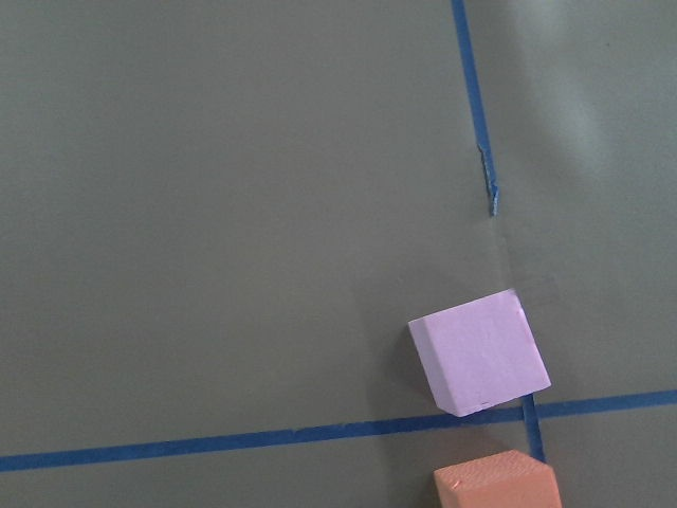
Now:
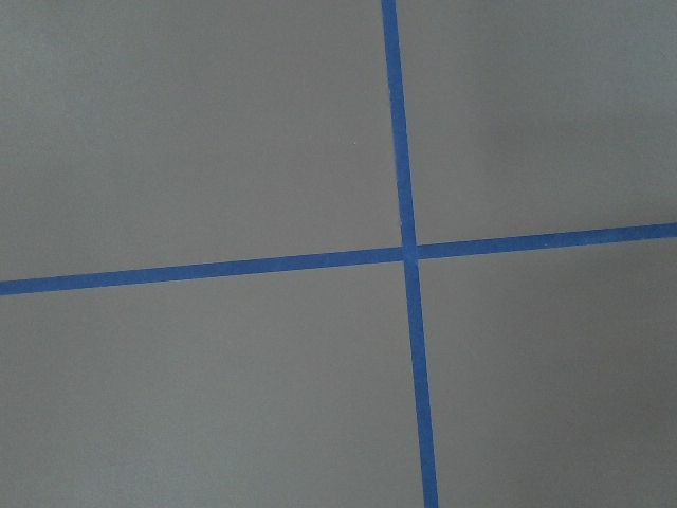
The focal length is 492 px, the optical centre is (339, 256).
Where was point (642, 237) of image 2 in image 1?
[180, 452]
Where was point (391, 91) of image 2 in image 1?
out of view
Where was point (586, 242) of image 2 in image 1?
[124, 458]
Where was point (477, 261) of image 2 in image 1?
[13, 478]
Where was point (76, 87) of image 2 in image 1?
out of view
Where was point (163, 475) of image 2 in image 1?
out of view
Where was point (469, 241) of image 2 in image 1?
[7, 456]
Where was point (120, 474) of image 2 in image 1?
out of view
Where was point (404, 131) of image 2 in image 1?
out of view
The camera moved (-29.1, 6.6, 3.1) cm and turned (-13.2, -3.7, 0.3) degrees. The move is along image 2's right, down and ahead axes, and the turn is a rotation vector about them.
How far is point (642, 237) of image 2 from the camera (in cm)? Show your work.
In image 1: (180, 452)
Lens distortion: small
Without the rotation = (180, 452) rotated by (13.2, 3.7, -0.3) degrees = (224, 328)
Disparity in x = 224 − 642 = -418 px
Pixels from centre = 224 − 339 = -115 px
Depth = (focal length × move right − pixels from centre × move ahead) / disparity = (492 × (-29.1) − (-115) × 3.1) / (-418) = (-14317.2 − (-356.5)) / (-418) = -13960.7 / (-418) = 33.4 cm
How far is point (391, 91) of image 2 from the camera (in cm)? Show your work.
In image 1: out of view, so can't triangulate
Depth ≈ 33.6 cm
